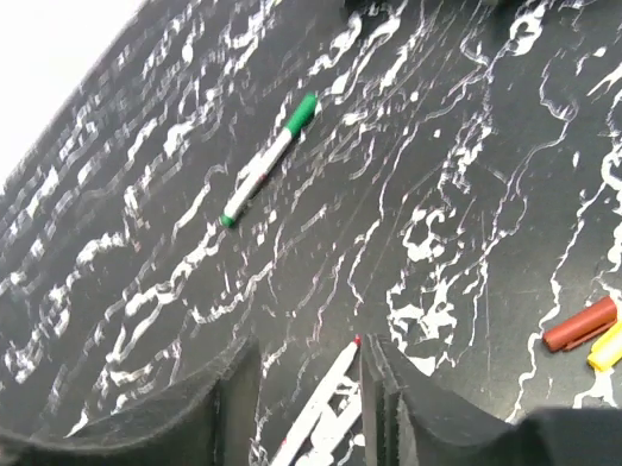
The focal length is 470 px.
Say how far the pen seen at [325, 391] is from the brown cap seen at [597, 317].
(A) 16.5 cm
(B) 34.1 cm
A
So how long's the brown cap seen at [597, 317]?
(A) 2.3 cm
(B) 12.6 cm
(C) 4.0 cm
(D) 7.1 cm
C
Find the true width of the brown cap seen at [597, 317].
1.5 cm.
